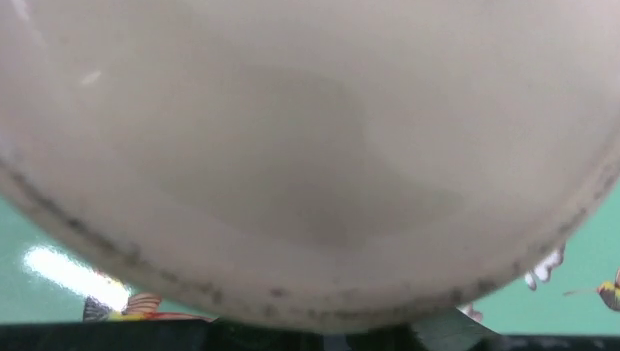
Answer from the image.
foreground pick, point <483, 311> vs point <110, 301> = point <110, 301>
foreground pick, point <61, 343> vs point <580, 257> = point <61, 343>
foreground pick, point <604, 252> vs point <2, 231> = point <2, 231>
depth to point <578, 326> (millimetres) = 231
